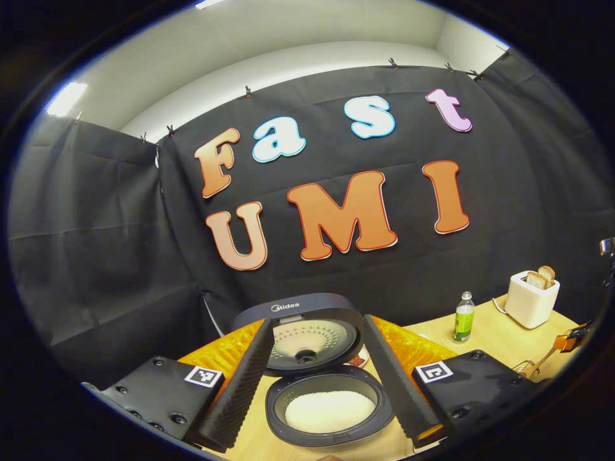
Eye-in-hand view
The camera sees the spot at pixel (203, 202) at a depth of 92.4 centimetres.
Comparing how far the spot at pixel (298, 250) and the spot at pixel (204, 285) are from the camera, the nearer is the spot at pixel (298, 250).
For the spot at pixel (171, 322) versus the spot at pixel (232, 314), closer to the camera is the spot at pixel (171, 322).
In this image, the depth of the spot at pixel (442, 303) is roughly 62.8 centimetres.
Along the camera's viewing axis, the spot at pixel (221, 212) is 89.4 centimetres out.
